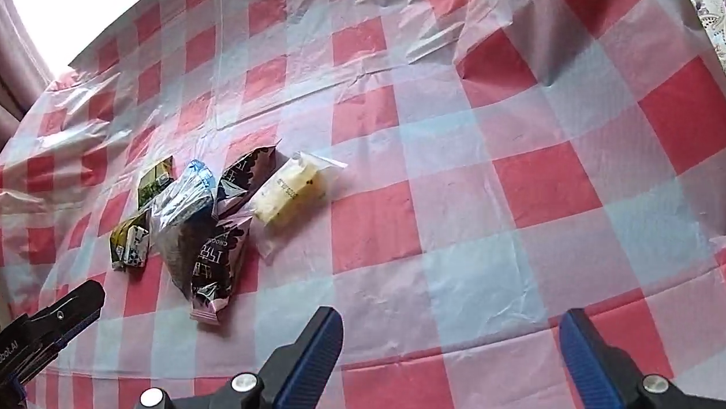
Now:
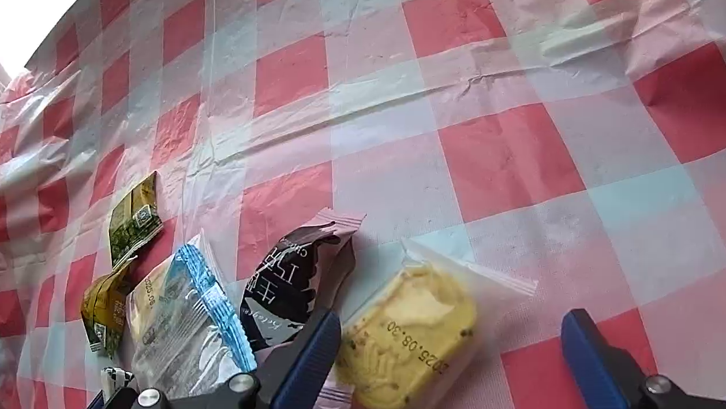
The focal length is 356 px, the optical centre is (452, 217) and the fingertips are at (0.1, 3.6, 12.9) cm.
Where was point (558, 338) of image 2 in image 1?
[360, 193]
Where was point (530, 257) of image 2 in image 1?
[357, 157]
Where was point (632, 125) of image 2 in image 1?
[444, 91]
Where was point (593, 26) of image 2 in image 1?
[437, 34]
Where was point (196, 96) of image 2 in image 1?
[207, 93]
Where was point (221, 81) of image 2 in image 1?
[224, 84]
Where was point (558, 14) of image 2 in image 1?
[419, 30]
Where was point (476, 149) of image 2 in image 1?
[349, 111]
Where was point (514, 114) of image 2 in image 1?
[374, 92]
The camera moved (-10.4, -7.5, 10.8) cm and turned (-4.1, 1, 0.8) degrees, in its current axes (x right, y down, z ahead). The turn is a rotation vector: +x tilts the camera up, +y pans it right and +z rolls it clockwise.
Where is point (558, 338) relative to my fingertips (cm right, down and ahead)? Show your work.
Match in image 1: (360, 193)
Lens distortion: small
Corrected for the turn = (360, 193) rotated by (4.1, -1, -0.8) degrees = (352, 168)
Disparity in x = 352 - 558 = -206 px
Pixels from centre = 352 - 452 = -100 px
Depth = (focal length · move right - pixels from centre · move ahead) / disparity = (356 · (-10.4) - (-100) · 10.8) / (-206) = (-3702.4 - (-1080)) / (-206) = -2622.4 / (-206) = 12.7 cm
Right of the camera ≈ 4.1 cm
Down from the camera ≈ 4.6 cm
Offset = (right, down, depth) - fingertips = (4.1, 4.6, 12.7) - (0.1, 3.6, 12.9) = (4.0, 1.0, -0.2) cm
Would the fingertips close on that exact spot? maybe
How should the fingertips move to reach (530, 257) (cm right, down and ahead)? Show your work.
Match in image 1: (357, 157)
Lens distortion: small
Corrected for the turn = (357, 157) rotated by (4.1, -1, -0.8) degrees = (348, 131)
Disparity in x = 348 - 530 = -182 px
Pixels from centre = 348 - 452 = -104 px
Depth = (focal length · move right - pixels from centre · move ahead) / disparity = (356 · (-10.4) - (-104) · 10.8) / (-182) = (-3702.4 - (-1123.2)) / (-182) = -2579.2 / (-182) = 14.2 cm
Right of the camera = (x - centre x) · depth / focal length = (530 - 452) · 14.2 / 356 = 3.1 cm
Down from the camera = (y - centre y) · depth / focal length = (257 - 217) · 14.2 / 356 = 1.6 cm
Offset = (right, down, depth) - fingertips = (3.1, 1.6, 14.2) - (0.1, 3.6, 12.9) = (3.0, -2.0, 1.3) cm
Would the fingertips close on that exact spot? no
